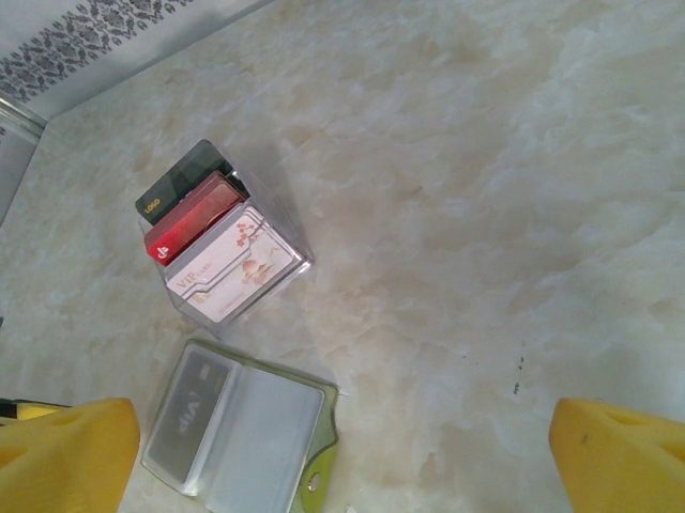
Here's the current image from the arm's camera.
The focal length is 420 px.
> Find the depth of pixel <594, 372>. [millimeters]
216 mm.
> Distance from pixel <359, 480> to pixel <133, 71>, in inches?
28.2 in.
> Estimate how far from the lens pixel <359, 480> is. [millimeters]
252 mm.
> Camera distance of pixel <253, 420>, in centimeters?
29.4 cm.
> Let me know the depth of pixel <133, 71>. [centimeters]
68.7 cm.
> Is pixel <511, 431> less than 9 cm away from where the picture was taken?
Nope.
